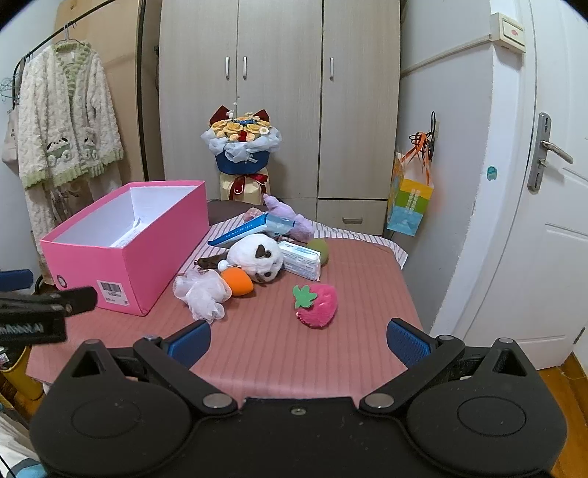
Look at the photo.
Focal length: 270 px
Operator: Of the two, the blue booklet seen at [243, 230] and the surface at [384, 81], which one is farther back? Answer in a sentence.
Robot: The more distant is the surface at [384, 81].
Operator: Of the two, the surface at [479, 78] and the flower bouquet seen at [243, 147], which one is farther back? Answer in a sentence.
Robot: The more distant is the flower bouquet seen at [243, 147].
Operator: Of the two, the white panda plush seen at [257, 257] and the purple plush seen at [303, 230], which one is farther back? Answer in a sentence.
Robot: The more distant is the purple plush.
